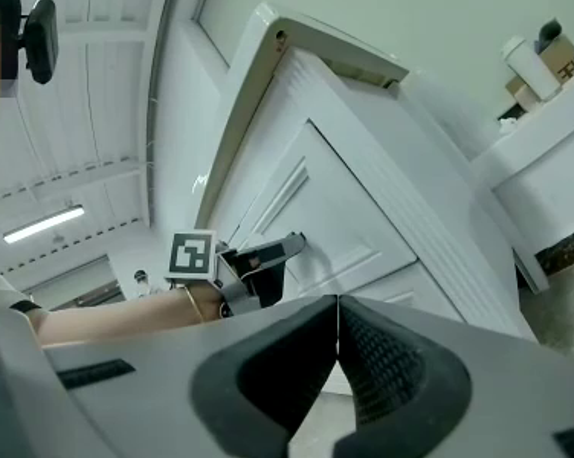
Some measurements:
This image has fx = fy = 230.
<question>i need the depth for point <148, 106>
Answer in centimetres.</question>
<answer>221.9 cm.</answer>
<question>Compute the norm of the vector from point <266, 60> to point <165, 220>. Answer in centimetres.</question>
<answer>365.9 cm.</answer>
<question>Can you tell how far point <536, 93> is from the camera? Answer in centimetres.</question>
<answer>31.2 cm.</answer>
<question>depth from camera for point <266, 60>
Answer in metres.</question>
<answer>0.256 m.</answer>
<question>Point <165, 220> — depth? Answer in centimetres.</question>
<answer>344.6 cm.</answer>
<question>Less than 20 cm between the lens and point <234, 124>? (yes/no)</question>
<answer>No.</answer>
